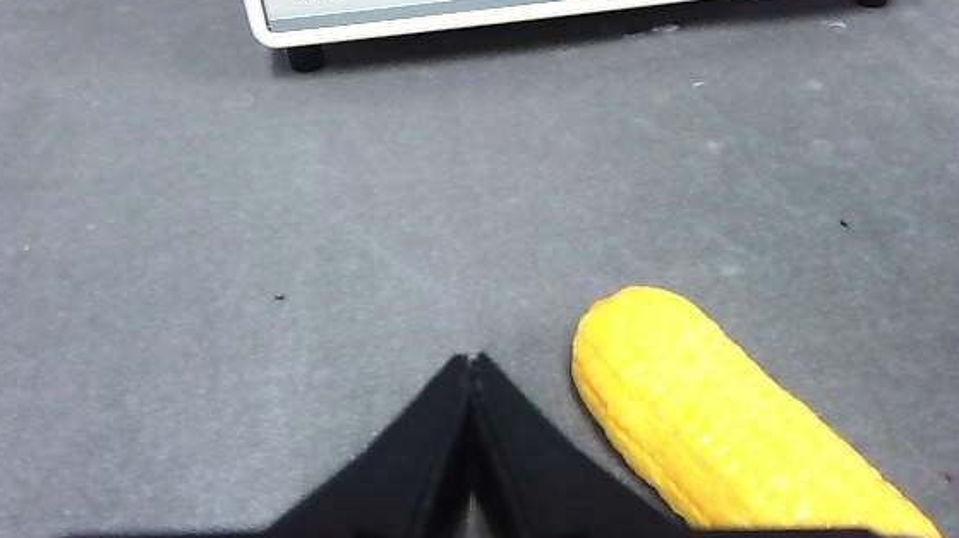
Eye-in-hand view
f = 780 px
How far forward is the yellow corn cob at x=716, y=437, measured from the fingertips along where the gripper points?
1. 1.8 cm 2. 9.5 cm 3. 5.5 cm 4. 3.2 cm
3
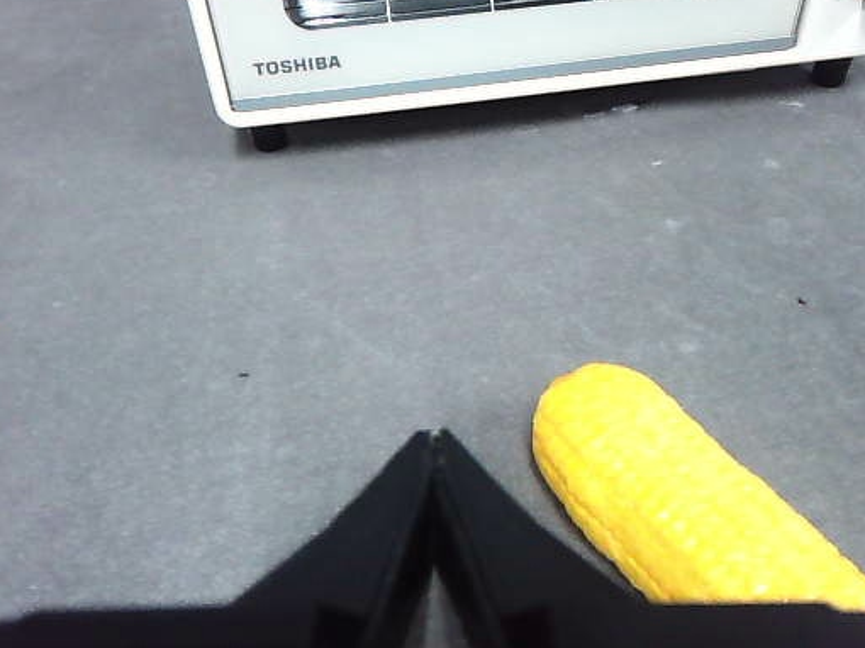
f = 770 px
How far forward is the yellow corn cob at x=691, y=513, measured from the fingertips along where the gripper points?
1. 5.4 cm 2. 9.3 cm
1
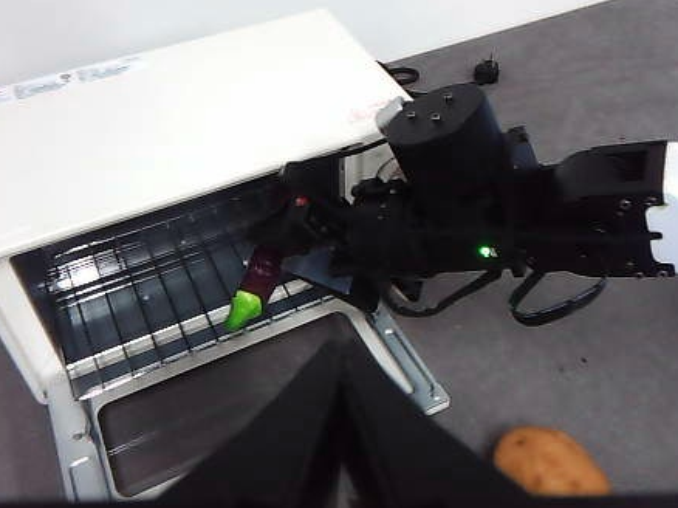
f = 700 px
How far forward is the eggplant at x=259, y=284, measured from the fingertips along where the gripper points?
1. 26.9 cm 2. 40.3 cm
2
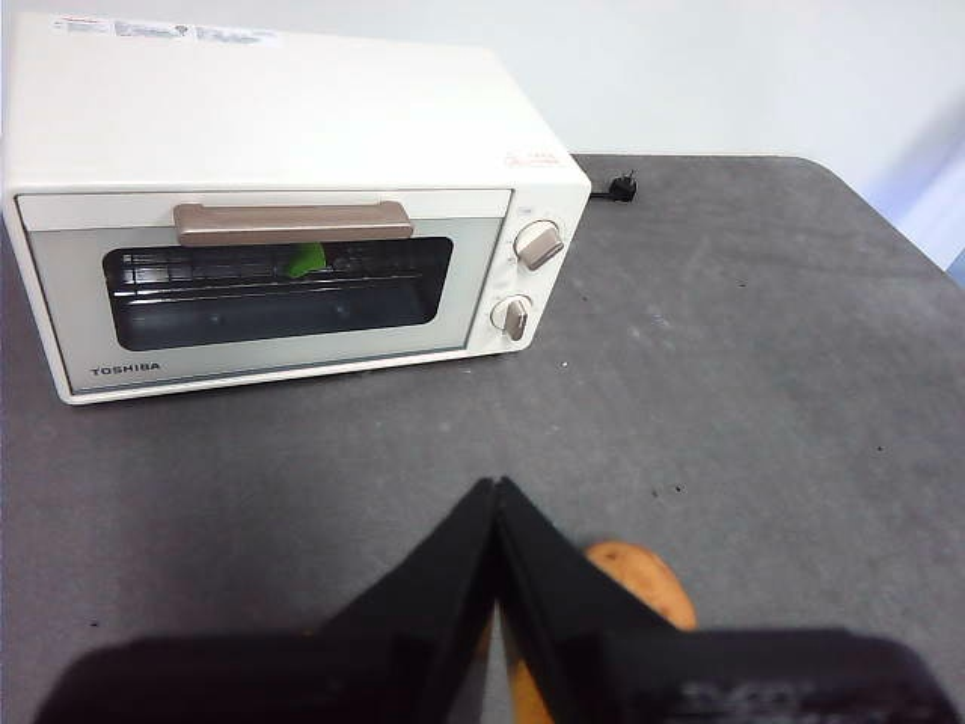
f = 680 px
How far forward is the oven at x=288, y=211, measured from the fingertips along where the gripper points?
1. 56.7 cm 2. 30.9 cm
2
